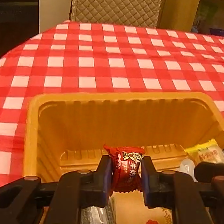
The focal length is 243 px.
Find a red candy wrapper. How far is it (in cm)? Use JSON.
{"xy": [126, 168], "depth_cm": 13.7}
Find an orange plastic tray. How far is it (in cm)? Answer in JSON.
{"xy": [121, 105], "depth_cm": 26.9}
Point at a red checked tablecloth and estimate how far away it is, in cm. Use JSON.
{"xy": [134, 59], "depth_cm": 46.5}
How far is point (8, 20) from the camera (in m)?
2.320
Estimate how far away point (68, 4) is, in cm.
130.5
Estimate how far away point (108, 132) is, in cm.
28.2
